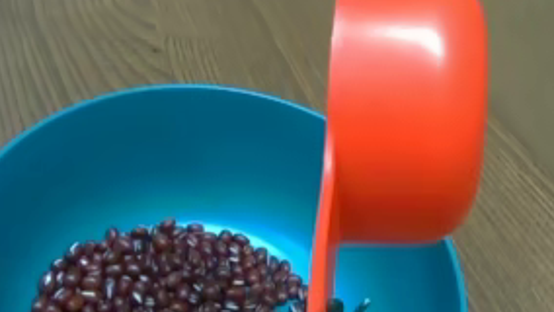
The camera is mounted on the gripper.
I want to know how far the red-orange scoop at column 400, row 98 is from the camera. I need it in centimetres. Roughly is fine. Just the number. 11
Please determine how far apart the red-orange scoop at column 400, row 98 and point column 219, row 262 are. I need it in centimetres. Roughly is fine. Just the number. 18
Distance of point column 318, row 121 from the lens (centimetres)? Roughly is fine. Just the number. 27
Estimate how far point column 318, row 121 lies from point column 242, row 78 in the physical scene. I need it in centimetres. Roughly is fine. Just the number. 19
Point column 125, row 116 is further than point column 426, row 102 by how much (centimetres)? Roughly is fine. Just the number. 15
